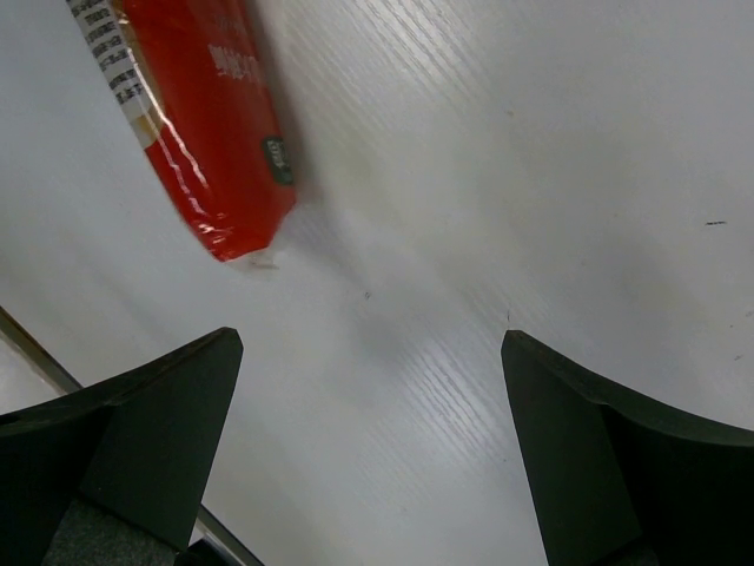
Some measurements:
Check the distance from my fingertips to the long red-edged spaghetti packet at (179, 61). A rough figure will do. 117 millimeters
